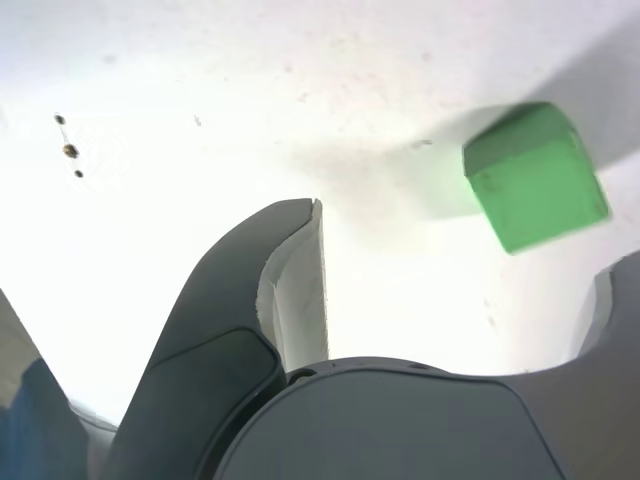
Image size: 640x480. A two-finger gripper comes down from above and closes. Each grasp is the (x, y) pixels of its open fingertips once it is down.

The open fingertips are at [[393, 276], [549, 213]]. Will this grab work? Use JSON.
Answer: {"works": false, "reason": "finger_hits_object"}

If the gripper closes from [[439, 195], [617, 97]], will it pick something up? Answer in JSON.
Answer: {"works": true}

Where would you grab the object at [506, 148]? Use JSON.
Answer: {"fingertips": [[459, 200], [608, 133]]}

